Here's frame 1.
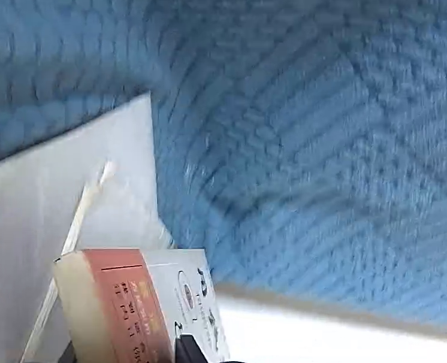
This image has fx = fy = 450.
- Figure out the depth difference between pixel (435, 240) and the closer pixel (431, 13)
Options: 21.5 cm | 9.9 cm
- 9.9 cm
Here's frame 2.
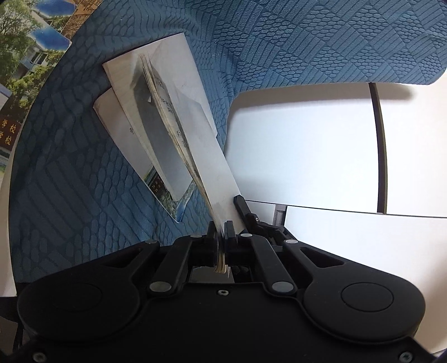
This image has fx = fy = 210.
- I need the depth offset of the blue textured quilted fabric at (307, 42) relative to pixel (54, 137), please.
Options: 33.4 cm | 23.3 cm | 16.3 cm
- 16.3 cm
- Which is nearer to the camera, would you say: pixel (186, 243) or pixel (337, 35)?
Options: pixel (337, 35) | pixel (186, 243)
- pixel (186, 243)
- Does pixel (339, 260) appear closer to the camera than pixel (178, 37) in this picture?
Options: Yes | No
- Yes
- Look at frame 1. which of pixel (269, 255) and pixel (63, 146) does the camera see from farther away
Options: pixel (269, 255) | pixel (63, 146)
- pixel (269, 255)
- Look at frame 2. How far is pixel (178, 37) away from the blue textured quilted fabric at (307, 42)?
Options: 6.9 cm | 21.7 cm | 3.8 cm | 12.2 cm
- 21.7 cm
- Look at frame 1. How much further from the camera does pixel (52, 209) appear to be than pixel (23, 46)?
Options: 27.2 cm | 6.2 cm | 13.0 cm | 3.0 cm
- 3.0 cm
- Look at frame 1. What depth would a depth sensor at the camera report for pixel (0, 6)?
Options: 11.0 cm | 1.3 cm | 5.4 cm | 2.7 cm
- 11.0 cm
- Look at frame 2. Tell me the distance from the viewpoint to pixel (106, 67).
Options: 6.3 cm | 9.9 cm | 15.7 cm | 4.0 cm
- 15.7 cm
